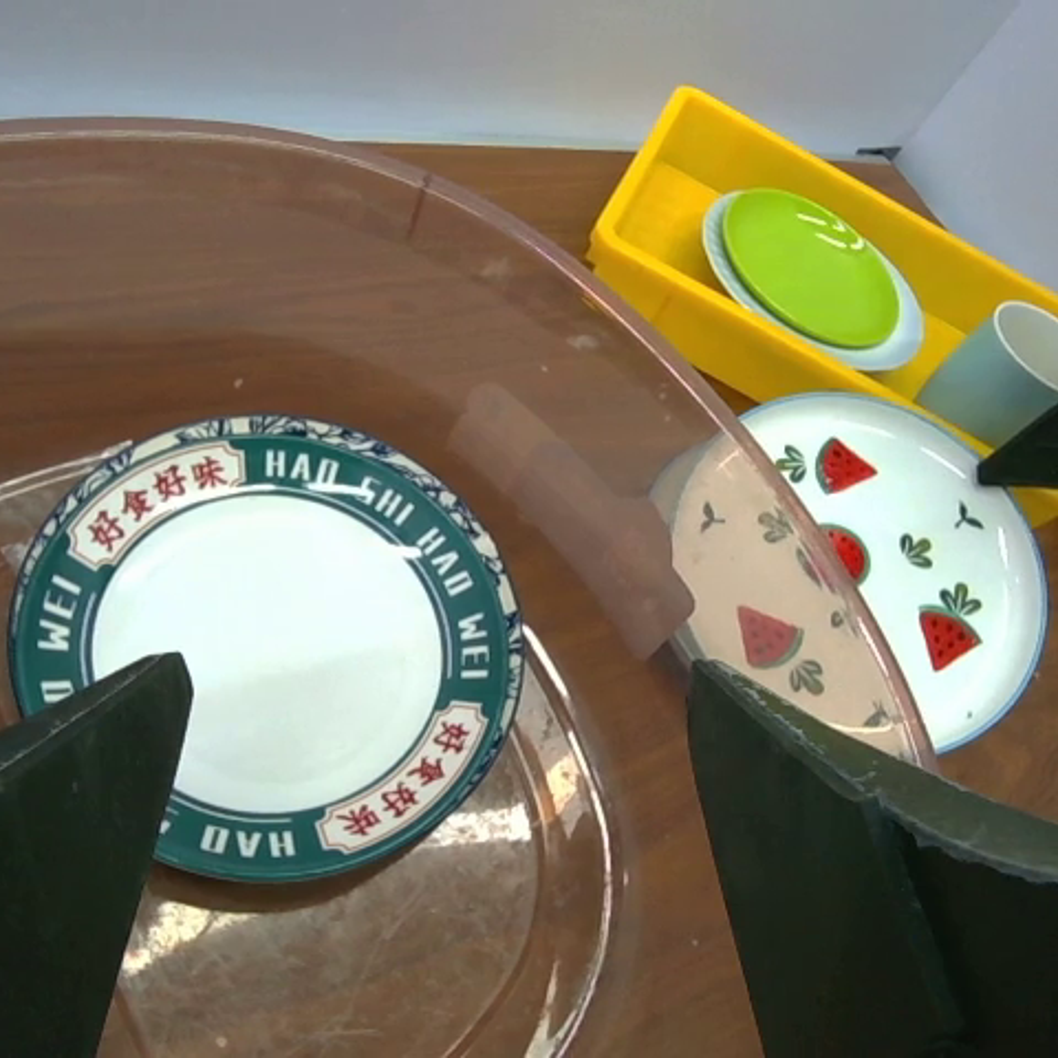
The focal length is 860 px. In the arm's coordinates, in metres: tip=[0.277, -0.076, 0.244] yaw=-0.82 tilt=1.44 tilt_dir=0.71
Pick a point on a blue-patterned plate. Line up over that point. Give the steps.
Blue-patterned plate: pixel (230, 426)
Spot straight below the gripper: (287, 922)
Gap right in the picture ≈ -0.055 m
Gap up in the picture ≈ 0.210 m
Picture right, in the arm's axes = (cos(yaw), sin(yaw)) = (cos(-0.82), sin(-0.82)) = (0.682, -0.731)
Picture up, in the arm's axes = (-sin(yaw), cos(yaw)) = (0.731, 0.682)
Move = gap right × picture right + gap up × picture up = -0.055 × (0.682, -0.731) + 0.210 × (0.731, 0.682) = (0.116, 0.183) m
New position = tip + move = (0.277, -0.076) + (0.116, 0.183) = (0.393, 0.107) m
Length of the move = √(0.116² + 0.183²) = 0.217 m
Already lined up (within 0.02 m)? 0.217 ≥ 0.02, so no
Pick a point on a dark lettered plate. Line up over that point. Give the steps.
Dark lettered plate: pixel (272, 640)
Spot straight below the gripper: (287, 922)
Gap right in the picture ≈ -0.022 m
Gap up in the picture ≈ 0.105 m
Picture right, in the arm's axes = (cos(yaw), sin(yaw)) = (cos(-0.82), sin(-0.82)) = (0.682, -0.731)
Picture up, in the arm's axes = (-sin(yaw), cos(yaw)) = (0.731, 0.682)
Move = gap right × picture right + gap up × picture up = -0.022 × (0.682, -0.731) + 0.105 × (0.731, 0.682) = (0.062, 0.088) m
New position = tip + move = (0.277, -0.076) + (0.062, 0.088) = (0.339, 0.012) m
Length of the move = √(0.062² + 0.088²) = 0.108 m
Already lined up (within 0.02 m)? 0.108 ≥ 0.02, so no
